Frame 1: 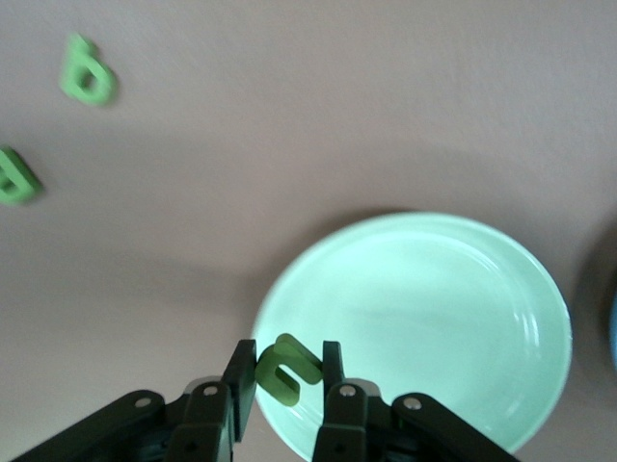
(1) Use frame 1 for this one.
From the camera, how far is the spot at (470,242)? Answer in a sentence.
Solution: Measured from the camera, the spot at (470,242) is 22.2 cm away.
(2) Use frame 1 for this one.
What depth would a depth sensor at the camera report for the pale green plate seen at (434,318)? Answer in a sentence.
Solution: Measured from the camera, the pale green plate seen at (434,318) is 24.6 cm away.
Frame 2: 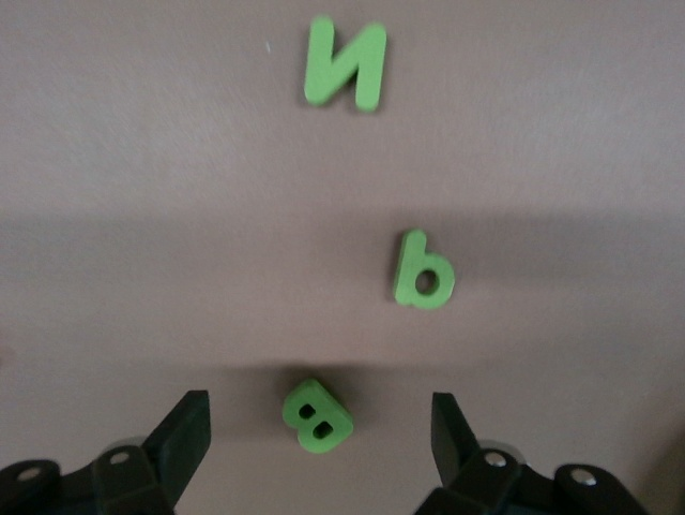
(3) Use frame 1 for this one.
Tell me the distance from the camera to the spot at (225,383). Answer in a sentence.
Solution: The camera depth at the spot at (225,383) is 12.2 cm.
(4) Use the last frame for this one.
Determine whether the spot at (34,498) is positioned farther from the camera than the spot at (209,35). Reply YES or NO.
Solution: NO.
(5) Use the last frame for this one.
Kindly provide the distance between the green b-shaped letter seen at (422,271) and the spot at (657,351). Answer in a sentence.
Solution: The estimated distance from the spot at (657,351) to the green b-shaped letter seen at (422,271) is 11.6 cm.
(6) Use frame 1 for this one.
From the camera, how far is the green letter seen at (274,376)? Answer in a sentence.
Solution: The camera sees the green letter seen at (274,376) at a depth of 15.3 cm.
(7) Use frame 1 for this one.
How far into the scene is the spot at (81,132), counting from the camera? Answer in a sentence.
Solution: The distance from the camera to the spot at (81,132) is 22.3 cm.
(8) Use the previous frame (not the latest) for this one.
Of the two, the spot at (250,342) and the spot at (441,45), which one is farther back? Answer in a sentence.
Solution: Comparing the spot at (250,342) with the spot at (441,45), the object at greater depth is the spot at (441,45).
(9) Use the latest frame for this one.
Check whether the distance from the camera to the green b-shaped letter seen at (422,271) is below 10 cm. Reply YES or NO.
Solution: NO.
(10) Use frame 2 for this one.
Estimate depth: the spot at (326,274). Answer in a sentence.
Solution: Along the camera's viewing axis, the spot at (326,274) is 18.5 cm out.
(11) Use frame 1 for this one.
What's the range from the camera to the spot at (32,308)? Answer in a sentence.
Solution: Looking through the camera, the spot at (32,308) is about 25.6 cm away.
